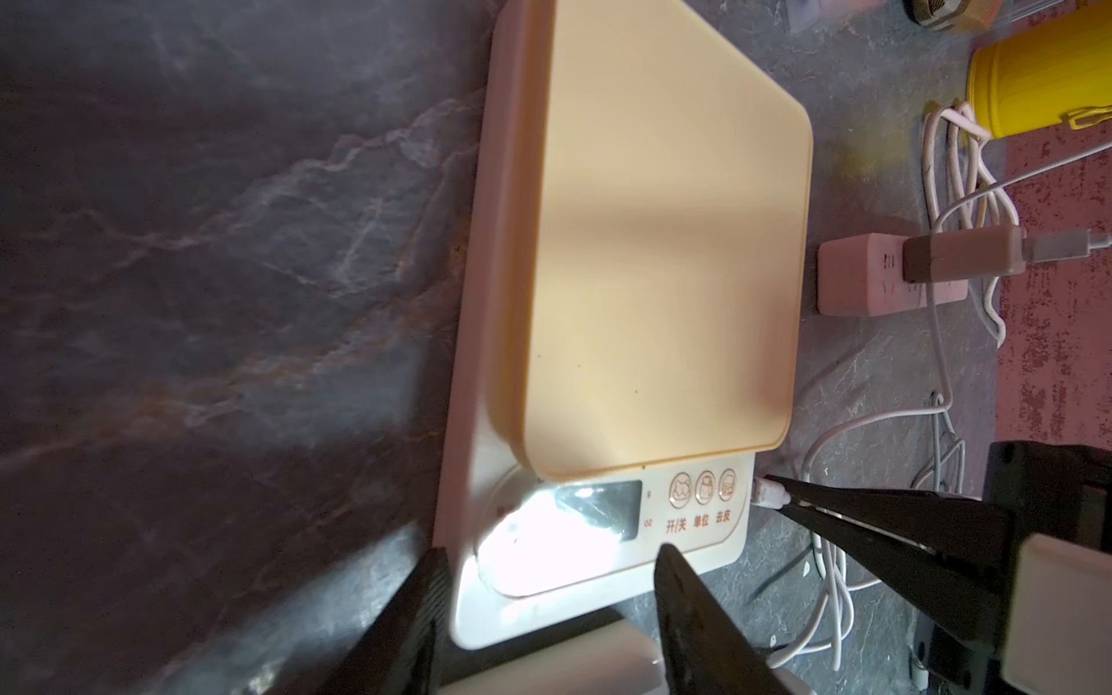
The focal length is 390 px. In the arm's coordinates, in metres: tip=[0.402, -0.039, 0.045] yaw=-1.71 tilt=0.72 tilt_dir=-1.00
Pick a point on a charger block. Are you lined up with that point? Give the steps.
Charger block: at (863, 288)
Going straight down, the gripper lands at: (521, 538)
Gap right in the picture: about 0.216 m
Gap up in the picture: about 0.076 m
Picture right, in the arm's axes = (cos(yaw), sin(yaw)) = (cos(-1.71), sin(-1.71)) = (-0.139, -0.990)
Picture up, in the arm's axes = (-sin(yaw), cos(yaw)) = (0.990, -0.139)
Move = gap right * picture right + gap up * picture up = 0.216 * (-0.139, -0.990) + 0.076 * (0.990, -0.139) = (0.045, -0.224) m
Target = tip + move = (0.402, -0.039) + (0.045, -0.224) = (0.447, -0.263) m
Distance to move = sqrt(0.045^2 + (-0.224)^2) = 0.228 m
Lined up (within 0.02 m)? 0.228 >= 0.02, so no
